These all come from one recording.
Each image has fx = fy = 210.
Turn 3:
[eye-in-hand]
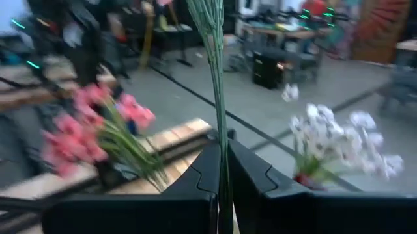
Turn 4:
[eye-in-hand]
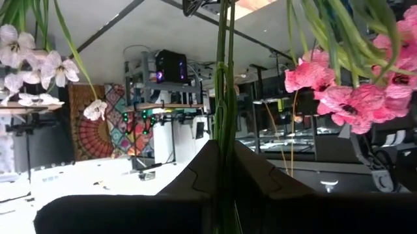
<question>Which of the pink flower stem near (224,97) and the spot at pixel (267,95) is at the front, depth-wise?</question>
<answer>Between the spot at pixel (267,95) and the pink flower stem near (224,97), the nearer to the camera turns out to be the pink flower stem near (224,97).</answer>
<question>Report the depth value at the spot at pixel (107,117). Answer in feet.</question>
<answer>Relative to the camera, the spot at pixel (107,117) sits at a depth of 15.2 ft.</answer>
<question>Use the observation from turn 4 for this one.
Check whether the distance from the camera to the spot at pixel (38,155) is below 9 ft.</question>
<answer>No.</answer>
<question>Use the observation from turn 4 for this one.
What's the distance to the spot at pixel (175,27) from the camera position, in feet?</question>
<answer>The z-distance from the camera to the spot at pixel (175,27) is 8.0 ft.</answer>
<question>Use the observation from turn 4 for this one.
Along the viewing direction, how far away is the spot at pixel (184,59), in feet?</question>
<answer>The spot at pixel (184,59) sits 11.0 ft from the camera.</answer>
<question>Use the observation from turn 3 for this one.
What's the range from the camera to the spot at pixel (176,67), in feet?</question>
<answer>Relative to the camera, the spot at pixel (176,67) sits at a depth of 15.5 ft.</answer>
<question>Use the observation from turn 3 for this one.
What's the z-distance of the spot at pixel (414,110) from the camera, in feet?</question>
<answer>As far as I can tell, the spot at pixel (414,110) is 8.4 ft from the camera.</answer>
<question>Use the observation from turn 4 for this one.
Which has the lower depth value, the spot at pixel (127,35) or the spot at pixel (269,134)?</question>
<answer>From the camera's viewpoint, the closer of the spot at pixel (127,35) and the spot at pixel (269,134) is the spot at pixel (127,35).</answer>
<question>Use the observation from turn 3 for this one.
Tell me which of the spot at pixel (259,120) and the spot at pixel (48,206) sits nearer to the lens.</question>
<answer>In the comparison between the spot at pixel (259,120) and the spot at pixel (48,206), the closer to the camera is the spot at pixel (48,206).</answer>
